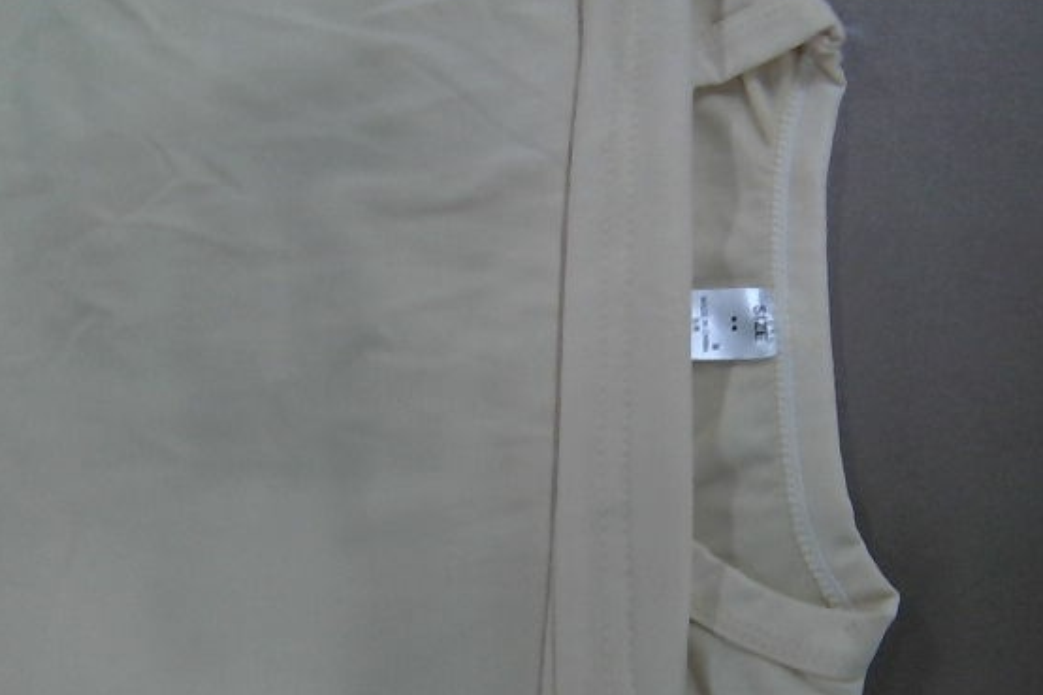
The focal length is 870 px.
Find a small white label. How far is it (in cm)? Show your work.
Pixel: (733, 319)
Edge pixels: (690, 324), (773, 322)
Span in pixels = sqrt((773 - 690)^2 + (324 - 322)^2) = 83 px
Real span ≈ 2.3 cm
Depth = focal length * real span / span in pixels = 870 * 2.3 / 83 = 24.1 cm
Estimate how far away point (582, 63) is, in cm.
25.7
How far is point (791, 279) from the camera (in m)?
0.247
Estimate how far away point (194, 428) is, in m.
0.249
